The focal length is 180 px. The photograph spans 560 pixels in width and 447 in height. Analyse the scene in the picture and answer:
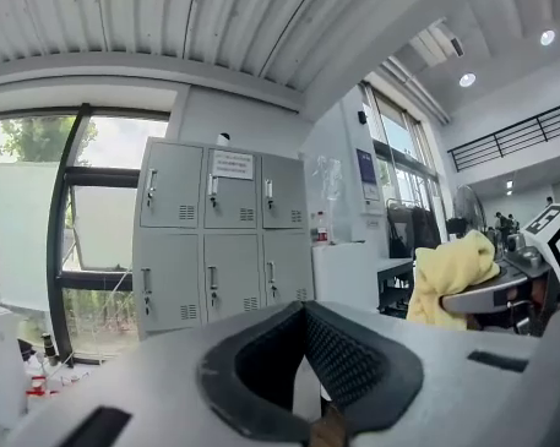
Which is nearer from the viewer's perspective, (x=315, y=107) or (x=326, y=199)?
(x=326, y=199)

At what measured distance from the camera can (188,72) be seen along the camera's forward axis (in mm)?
1226

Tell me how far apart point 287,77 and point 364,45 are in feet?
2.728

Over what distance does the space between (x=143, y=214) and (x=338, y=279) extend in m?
1.092

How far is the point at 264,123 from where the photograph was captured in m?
1.602

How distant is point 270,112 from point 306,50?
2.206 ft

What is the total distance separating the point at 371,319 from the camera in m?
0.079

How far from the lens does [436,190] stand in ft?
12.914

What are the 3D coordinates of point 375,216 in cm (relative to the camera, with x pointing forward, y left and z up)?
(208.6, -116.5, 8.2)

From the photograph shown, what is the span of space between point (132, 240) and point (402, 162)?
4.163m

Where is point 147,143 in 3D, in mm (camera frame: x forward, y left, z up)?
(790, 672, 387)

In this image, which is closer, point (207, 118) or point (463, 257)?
point (463, 257)

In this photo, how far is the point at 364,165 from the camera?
2137mm

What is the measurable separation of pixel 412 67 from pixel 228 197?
5425mm

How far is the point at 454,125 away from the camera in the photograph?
4036mm

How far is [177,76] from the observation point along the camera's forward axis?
1219 millimetres

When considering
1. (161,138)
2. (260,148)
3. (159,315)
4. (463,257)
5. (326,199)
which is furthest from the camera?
(260,148)

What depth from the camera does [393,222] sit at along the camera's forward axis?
6.990 ft

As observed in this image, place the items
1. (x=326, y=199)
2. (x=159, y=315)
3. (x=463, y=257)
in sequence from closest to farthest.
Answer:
1. (x=463, y=257)
2. (x=159, y=315)
3. (x=326, y=199)

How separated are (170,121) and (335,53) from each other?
1.523 metres

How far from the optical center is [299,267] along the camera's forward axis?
1045 millimetres

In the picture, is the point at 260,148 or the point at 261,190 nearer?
the point at 261,190

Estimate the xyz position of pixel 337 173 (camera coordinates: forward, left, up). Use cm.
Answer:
(141.0, -46.1, 40.5)
